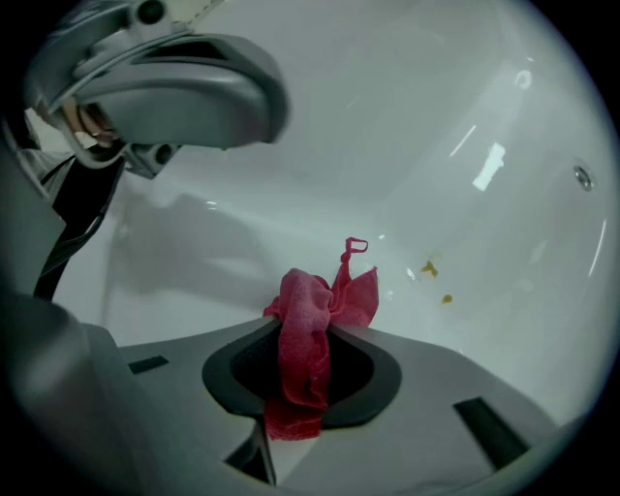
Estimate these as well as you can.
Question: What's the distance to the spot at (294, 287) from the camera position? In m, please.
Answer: 0.10m

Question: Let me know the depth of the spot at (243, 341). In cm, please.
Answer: 6cm

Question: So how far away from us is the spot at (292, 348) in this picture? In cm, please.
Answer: 8cm

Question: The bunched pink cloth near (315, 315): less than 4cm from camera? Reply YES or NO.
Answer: NO

